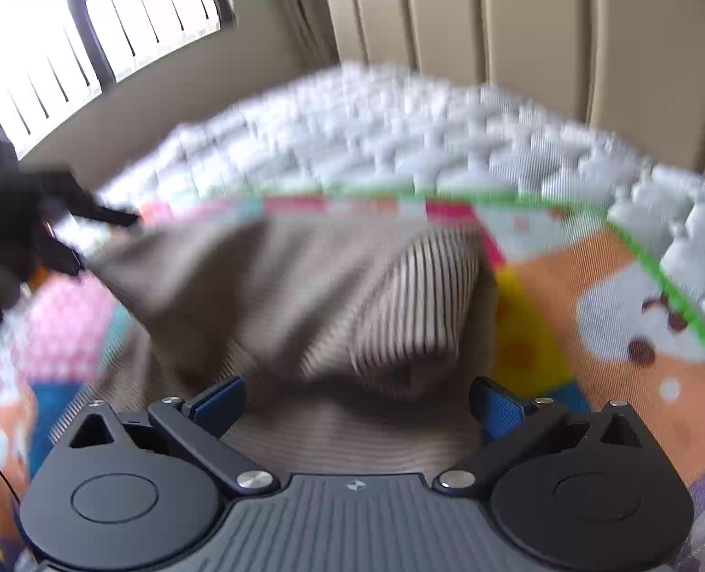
the spot at column 349, row 25 depth estimate: 69.3 cm
nearer the camera, the spot at column 498, row 199 or the spot at column 569, row 264: The spot at column 569, row 264
real distance the spot at column 547, row 303 to the spot at column 549, row 289: 1.2 cm
the spot at column 254, row 366 distance from lens: 15.4 cm
the spot at column 549, row 289 camera range: 21.3 cm
